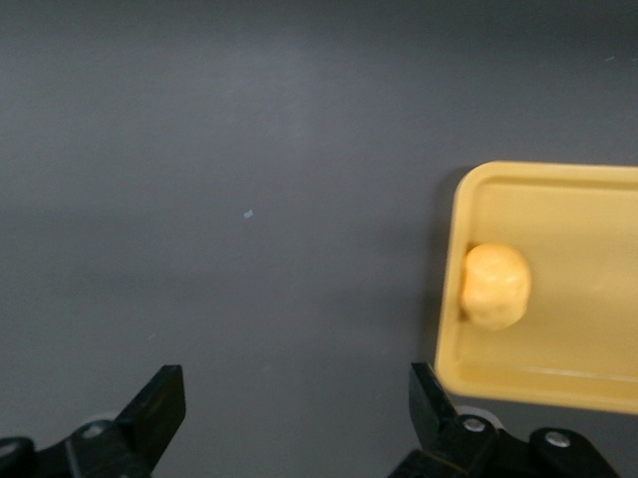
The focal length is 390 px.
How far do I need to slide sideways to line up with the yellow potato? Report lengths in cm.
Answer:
Right by 18.3 centimeters
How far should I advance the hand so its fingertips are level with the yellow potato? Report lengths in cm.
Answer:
21.8 centimeters
